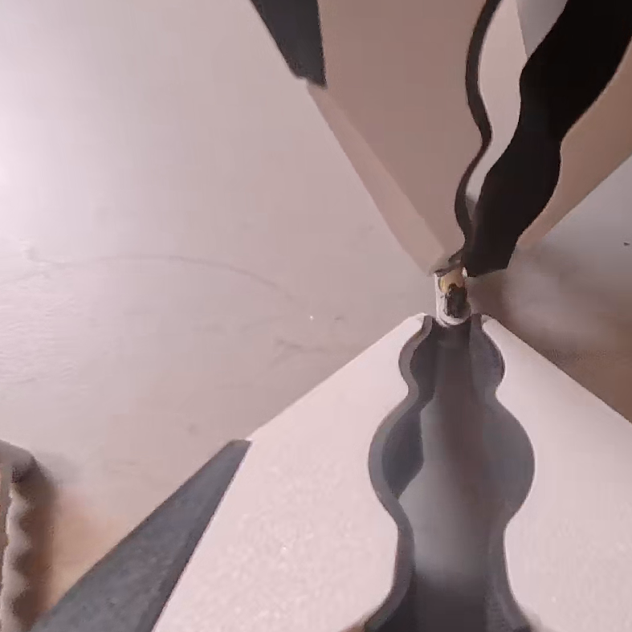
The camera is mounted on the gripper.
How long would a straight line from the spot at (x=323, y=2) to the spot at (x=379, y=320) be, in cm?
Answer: 9.0cm or so.
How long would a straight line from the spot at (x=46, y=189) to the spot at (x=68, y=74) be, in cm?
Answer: 3.4cm or so.
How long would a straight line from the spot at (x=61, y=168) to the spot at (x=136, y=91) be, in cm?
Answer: 2.8cm or so.
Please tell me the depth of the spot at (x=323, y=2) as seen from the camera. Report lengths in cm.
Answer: Maybe 7.6cm.
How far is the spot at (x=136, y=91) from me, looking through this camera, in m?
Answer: I'd say 0.188m.
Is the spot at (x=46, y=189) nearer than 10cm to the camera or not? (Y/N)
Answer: N
